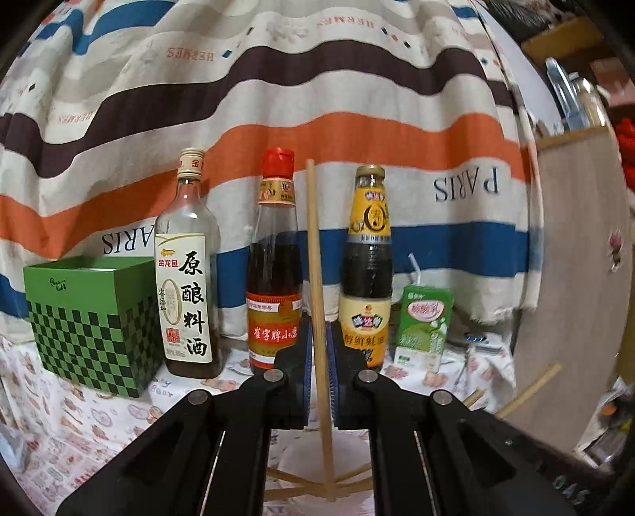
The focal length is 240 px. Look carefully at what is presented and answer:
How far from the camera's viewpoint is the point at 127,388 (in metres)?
0.166

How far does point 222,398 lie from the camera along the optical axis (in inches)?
2.73

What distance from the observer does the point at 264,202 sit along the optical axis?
0.794 ft

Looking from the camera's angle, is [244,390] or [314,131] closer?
[244,390]

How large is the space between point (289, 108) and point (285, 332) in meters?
0.275

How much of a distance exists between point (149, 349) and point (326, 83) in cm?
37.7

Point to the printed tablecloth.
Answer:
[79, 416]

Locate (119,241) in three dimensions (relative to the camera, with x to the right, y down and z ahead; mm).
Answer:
(-294, -35, 276)

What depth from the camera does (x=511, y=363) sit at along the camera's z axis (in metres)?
0.281

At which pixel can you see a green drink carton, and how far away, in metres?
(424, 321), 0.274 metres

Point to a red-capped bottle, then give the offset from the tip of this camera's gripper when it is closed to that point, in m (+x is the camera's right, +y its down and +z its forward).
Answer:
(274, 270), offset (-0.043, -0.029, 0.116)

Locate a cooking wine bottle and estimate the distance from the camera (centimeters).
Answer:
(187, 278), 22.0 centimeters

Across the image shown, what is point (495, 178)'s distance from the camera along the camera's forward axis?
0.214 meters

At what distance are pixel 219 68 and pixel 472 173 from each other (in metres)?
0.381

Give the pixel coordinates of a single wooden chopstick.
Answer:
[315,257]

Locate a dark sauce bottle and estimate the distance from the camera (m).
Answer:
(367, 270), 0.253 m

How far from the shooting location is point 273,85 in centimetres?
25.0

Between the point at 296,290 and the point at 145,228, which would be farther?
the point at 145,228

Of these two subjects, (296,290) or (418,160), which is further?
(418,160)

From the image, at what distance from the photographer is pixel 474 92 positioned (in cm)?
20.6

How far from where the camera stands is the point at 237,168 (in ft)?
0.810

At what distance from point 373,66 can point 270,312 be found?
0.337 metres

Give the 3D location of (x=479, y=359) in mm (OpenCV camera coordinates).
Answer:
(242, 140, 283)
